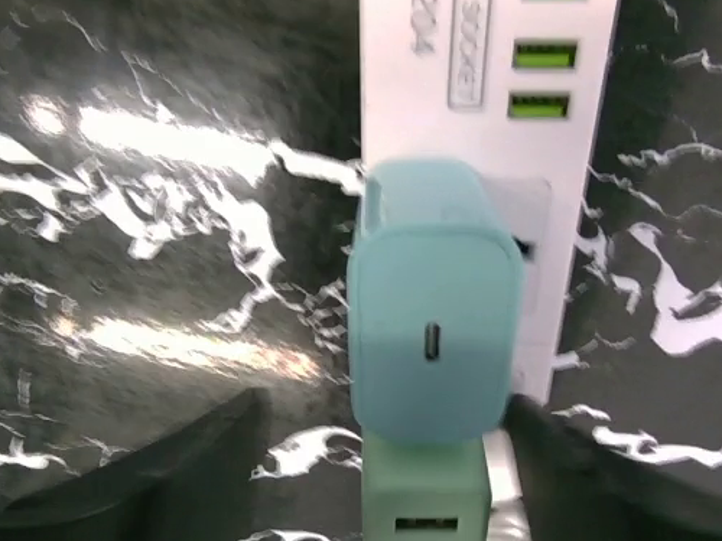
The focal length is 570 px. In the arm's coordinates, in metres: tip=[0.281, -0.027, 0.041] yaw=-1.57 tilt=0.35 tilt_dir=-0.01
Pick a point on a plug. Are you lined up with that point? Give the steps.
Plug: at (426, 498)
Spot straight below the gripper: (384, 411)
Offset right in the picture ≈ 0.009 m
Offset up in the picture ≈ 0.004 m
Picture right, in the arm's axes = (cos(yaw), sin(yaw)) = (cos(-1.57), sin(-1.57)) = (0.001, -1.000)
Picture up, in the arm's axes = (-sin(yaw), cos(yaw)) = (1.000, 0.001)
Move = offset right × picture right + offset up × picture up = 0.009 × (0.001, -1.000) + 0.004 × (1.000, 0.001) = (0.004, -0.009) m
New position = tip + move = (0.281, -0.027) + (0.004, -0.009) = (0.285, -0.036) m
Length of the move = √(0.004² + (-0.009)²) = 0.010 m
Lined up (within 0.02 m)? 0.010 < 0.02, so yes
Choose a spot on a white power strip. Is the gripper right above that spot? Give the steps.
White power strip: at (442, 77)
Spot straight below the gripper: (384, 411)
Offset right in the picture ≈ 0.011 m
Offset up in the picture ≈ 0.081 m
Picture right, in the arm's axes = (cos(yaw), sin(yaw)) = (cos(-1.57), sin(-1.57)) = (0.001, -1.000)
Picture up, in the arm's axes = (-sin(yaw), cos(yaw)) = (1.000, 0.001)
Move = offset right × picture right + offset up × picture up = 0.011 × (0.001, -1.000) + 0.081 × (1.000, 0.001) = (0.081, -0.011) m
New position = tip + move = (0.281, -0.027) + (0.081, -0.011) = (0.362, -0.038) m
Length of the move = √(0.081² + (-0.011)²) = 0.082 m
Lined up (within 0.02 m)? 0.082 ≥ 0.02, so no
